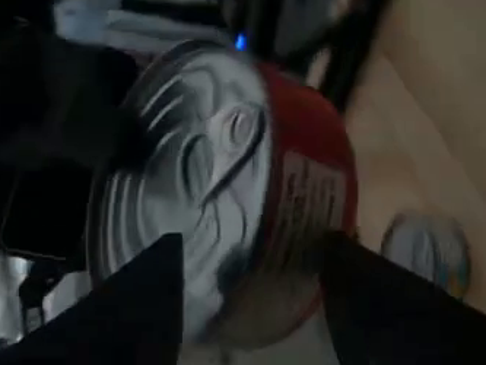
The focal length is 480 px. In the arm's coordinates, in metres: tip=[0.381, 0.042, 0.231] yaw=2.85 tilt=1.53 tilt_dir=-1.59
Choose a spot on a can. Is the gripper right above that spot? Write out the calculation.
Can: at (206, 177)
Where the gripper would land: (253, 244)
Error right in the picture ≈ 0.004 m
Error up in the picture ≈ 0.017 m
Picture right, in the arm's axes = (cos(yaw), sin(yaw)) = (cos(2.85), sin(2.85)) = (-0.958, 0.287)
Picture up, in the arm's axes = (-sin(yaw), cos(yaw)) = (-0.287, -0.958)
Move = error right × picture right + error up × picture up = 0.004 × (-0.958, 0.287) + 0.017 × (-0.287, -0.958) = (-0.009, -0.015) m
Goal = tip + move = (0.381, 0.042) + (-0.009, -0.015) = (0.372, 0.027) m
Length of the move = √((-0.009)² + (-0.015)²) = 0.017 m
Lined up (within 0.02 m)? 0.017 < 0.02, so yes
